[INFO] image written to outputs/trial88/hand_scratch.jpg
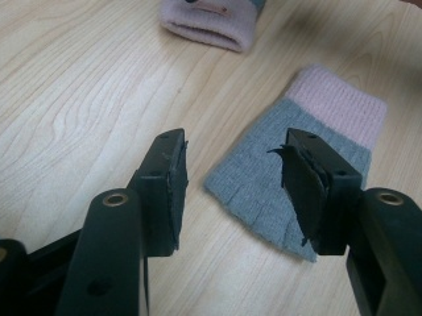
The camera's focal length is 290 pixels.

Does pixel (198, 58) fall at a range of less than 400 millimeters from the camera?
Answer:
yep
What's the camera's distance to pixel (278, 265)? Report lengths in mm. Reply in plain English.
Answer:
It's 195 millimeters away.
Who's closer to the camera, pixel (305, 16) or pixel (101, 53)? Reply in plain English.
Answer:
Pixel (101, 53) is closer to the camera.
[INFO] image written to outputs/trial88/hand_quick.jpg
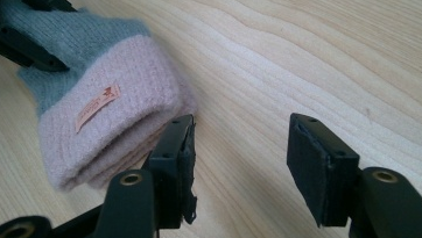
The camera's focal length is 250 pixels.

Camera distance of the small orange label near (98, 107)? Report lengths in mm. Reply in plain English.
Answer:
Roughly 130 millimeters from the viewpoint.
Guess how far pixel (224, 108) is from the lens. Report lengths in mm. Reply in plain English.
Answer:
It's about 156 millimeters away.
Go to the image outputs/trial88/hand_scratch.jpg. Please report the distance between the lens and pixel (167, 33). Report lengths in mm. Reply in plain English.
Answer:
Looks like 244 millimeters.
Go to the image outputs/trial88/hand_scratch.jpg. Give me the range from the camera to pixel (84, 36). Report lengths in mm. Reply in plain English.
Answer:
That's 227 millimeters.
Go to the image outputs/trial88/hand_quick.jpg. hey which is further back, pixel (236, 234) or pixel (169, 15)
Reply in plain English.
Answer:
The farther one is pixel (169, 15).
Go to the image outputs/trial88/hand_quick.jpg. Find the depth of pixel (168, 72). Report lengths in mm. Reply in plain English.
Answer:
Its depth is about 137 millimeters.
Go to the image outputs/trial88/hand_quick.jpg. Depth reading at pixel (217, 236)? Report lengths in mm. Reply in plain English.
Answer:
I'd say 130 millimeters.
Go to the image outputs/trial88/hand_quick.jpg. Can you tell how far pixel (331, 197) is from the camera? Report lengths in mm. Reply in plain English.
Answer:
The camera is 70 millimeters from pixel (331, 197).
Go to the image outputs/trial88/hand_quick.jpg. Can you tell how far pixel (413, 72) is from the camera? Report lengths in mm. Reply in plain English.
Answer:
Its depth is about 141 millimeters.
